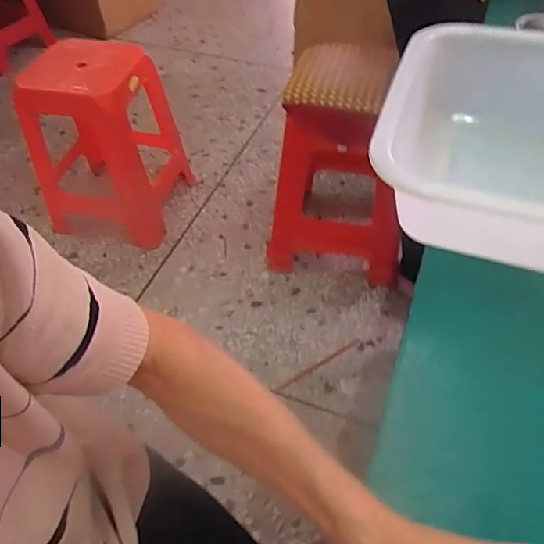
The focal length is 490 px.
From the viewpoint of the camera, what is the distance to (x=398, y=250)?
4.350ft

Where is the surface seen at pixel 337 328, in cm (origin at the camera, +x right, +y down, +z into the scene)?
(17.6, 15.3, 130.9)

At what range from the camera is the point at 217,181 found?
176.8 centimetres

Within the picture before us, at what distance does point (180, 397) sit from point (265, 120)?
1828 mm

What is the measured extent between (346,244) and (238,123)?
0.88 meters

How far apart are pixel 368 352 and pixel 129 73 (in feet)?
3.17

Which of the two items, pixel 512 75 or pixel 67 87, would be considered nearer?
pixel 512 75

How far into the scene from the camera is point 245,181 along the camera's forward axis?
176.3 cm

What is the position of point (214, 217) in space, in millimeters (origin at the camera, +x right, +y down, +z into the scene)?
(-193, -183, 1637)

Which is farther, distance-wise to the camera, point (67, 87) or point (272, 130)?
point (272, 130)

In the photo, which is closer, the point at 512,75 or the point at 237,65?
the point at 512,75

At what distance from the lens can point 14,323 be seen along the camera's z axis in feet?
0.85

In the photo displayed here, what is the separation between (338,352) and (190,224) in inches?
26.32

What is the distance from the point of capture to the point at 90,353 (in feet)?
0.98

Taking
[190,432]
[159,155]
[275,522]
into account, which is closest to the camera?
[190,432]

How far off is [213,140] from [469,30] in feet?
4.86

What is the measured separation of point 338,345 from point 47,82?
1.02m

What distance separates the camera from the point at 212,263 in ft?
4.88

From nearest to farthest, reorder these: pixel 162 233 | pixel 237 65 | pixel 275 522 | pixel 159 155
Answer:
pixel 275 522
pixel 162 233
pixel 159 155
pixel 237 65

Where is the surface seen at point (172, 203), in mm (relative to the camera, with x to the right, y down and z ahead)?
(-349, -239, 1704)

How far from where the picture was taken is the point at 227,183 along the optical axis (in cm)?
175.8

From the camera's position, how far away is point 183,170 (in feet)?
5.68

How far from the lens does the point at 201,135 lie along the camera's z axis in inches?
77.00
